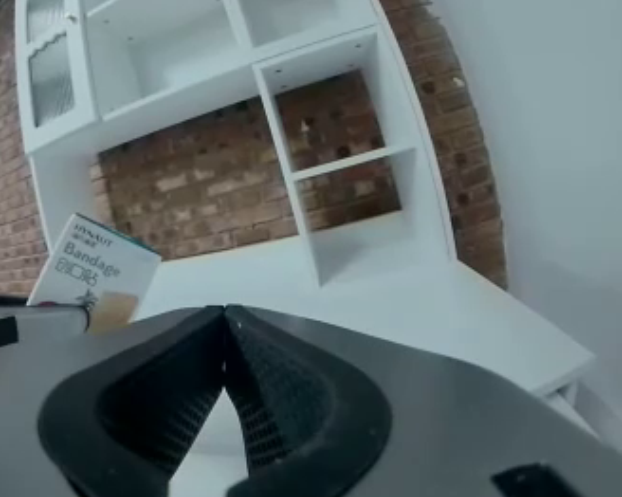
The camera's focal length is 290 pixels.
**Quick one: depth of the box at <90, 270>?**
7.6 inches

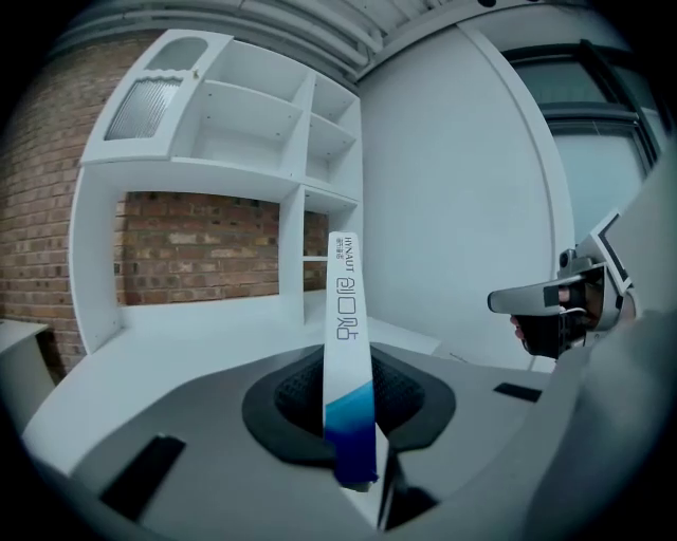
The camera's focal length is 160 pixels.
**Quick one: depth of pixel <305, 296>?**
30.6 inches

